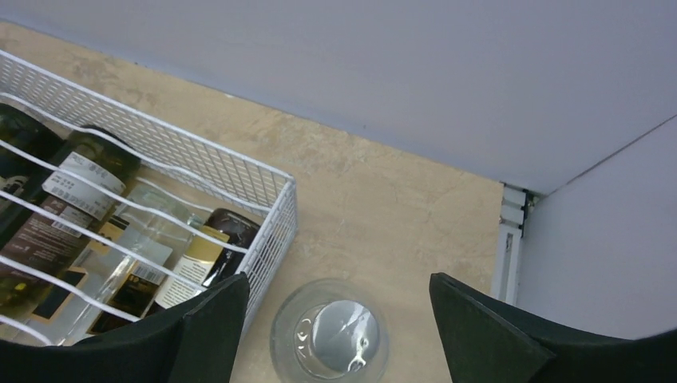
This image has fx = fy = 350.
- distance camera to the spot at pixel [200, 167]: 35.7cm.
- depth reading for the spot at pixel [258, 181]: 32.6cm.
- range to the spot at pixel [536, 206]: 50.3cm.
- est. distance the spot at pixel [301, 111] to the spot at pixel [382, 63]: 15.5cm.
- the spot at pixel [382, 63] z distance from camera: 37.7cm.
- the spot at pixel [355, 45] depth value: 36.9cm.
